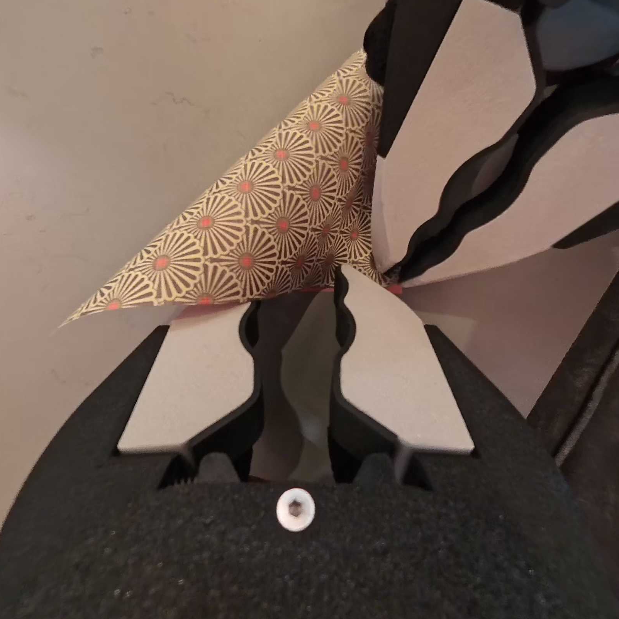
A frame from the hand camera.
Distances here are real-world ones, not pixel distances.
the spot at pixel [180, 436] to the spot at pixel [399, 526] dist - 4.3 centimetres.
camera range to the spot at pixel [489, 284] - 14.7 centimetres.
viewer distance to the spot at pixel [180, 436] - 6.4 centimetres.
real distance the spot at pixel [568, 122] to the spot at pixel [531, 281] - 8.9 centimetres.
nearer to lens (the spot at pixel [568, 122] / the spot at pixel [399, 526]) - The spot at pixel [399, 526].
